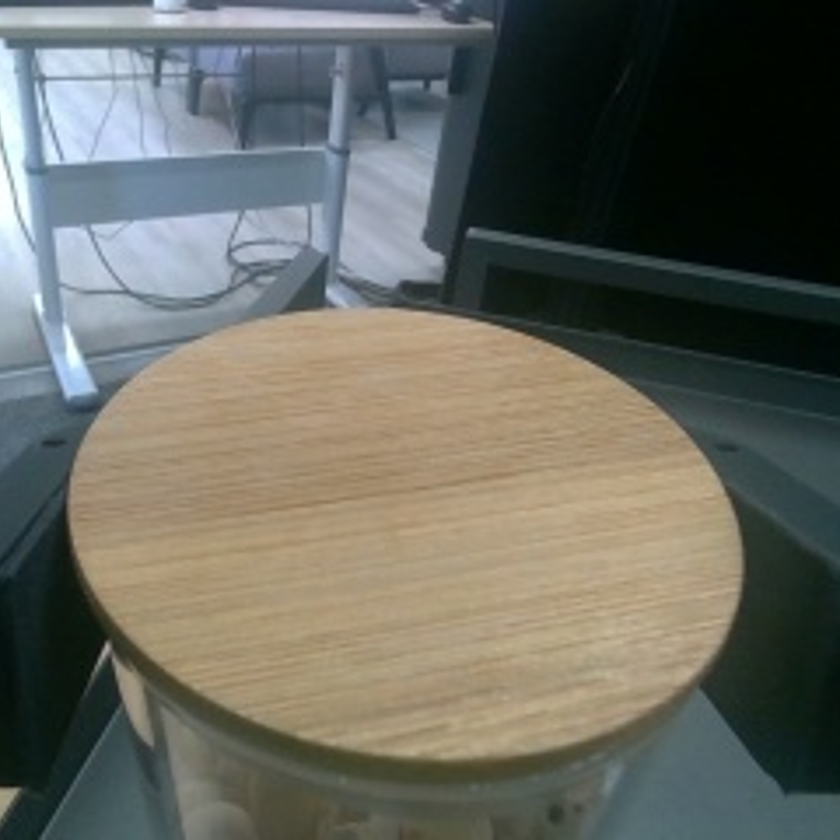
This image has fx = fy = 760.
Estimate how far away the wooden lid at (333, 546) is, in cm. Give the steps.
Real size ~ 6.2 cm
Edges: (75, 546), (740, 546)
Size in pixels = 740 - 75 = 665 px
Distance = focal length * real size / size in pixels = 760 * 6.2 / 665 = 7.1 cm
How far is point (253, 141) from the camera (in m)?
3.00
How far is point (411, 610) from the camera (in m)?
0.06
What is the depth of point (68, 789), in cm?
17.3
